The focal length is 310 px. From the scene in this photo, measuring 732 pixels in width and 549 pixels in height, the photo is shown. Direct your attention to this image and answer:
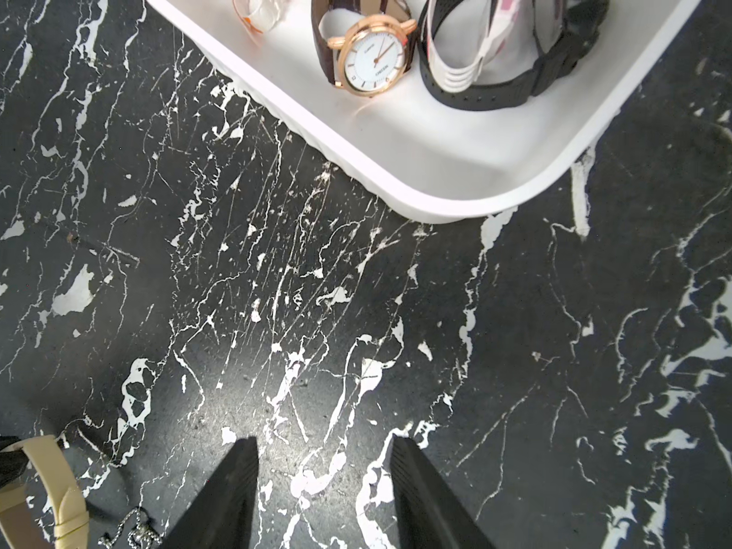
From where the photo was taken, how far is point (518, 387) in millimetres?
186

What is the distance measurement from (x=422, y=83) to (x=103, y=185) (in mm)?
232

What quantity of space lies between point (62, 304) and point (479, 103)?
304 millimetres

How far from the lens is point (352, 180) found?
7.81 inches

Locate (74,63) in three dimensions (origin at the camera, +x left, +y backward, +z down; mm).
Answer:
(225, -211, -153)

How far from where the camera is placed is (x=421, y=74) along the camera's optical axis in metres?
0.194

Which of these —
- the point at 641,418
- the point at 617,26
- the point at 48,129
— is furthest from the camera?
the point at 48,129

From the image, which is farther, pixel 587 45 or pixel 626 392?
pixel 626 392

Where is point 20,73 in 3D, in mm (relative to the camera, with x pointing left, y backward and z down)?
(275, -212, -150)

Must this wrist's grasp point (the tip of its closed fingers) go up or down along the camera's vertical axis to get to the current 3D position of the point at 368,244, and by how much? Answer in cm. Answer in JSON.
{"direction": "up", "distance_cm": 6.9}

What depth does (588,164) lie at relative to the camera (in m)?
0.194

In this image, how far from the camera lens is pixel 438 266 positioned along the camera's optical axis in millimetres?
193

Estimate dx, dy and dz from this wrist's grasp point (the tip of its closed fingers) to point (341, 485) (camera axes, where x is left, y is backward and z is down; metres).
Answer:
(0.004, -0.090, 0.067)

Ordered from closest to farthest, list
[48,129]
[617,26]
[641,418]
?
[617,26] → [641,418] → [48,129]

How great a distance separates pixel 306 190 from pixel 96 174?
0.526 ft

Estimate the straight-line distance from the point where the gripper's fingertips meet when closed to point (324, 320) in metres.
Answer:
0.102

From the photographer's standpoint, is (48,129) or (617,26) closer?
(617,26)

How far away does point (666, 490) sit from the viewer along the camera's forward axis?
7.11 inches

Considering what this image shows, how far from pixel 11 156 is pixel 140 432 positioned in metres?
0.225

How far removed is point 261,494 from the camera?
0.184 m

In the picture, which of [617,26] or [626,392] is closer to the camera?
[617,26]

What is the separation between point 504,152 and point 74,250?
29.7 centimetres

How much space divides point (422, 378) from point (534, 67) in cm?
16.1

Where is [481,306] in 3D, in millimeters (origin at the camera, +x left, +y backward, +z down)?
(-66, -190, 17)

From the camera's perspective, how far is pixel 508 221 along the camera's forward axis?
0.636 ft

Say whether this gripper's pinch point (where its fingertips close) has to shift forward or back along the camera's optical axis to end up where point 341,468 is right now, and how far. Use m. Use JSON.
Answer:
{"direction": "forward", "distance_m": 0.091}

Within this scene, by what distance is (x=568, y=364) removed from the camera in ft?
0.613
